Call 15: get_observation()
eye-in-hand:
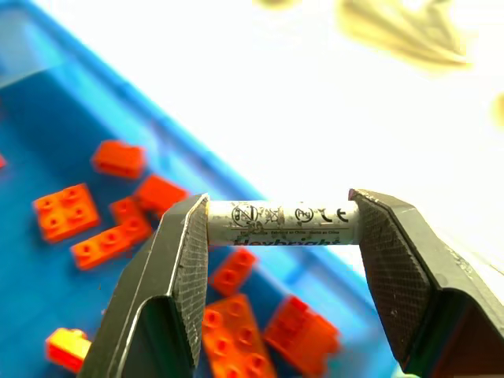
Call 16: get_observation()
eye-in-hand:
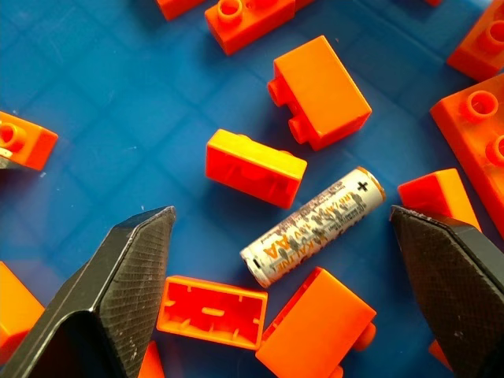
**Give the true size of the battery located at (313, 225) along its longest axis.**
2.0 inches

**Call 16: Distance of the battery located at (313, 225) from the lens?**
3.9 inches

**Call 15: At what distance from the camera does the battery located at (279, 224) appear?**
3.7 inches

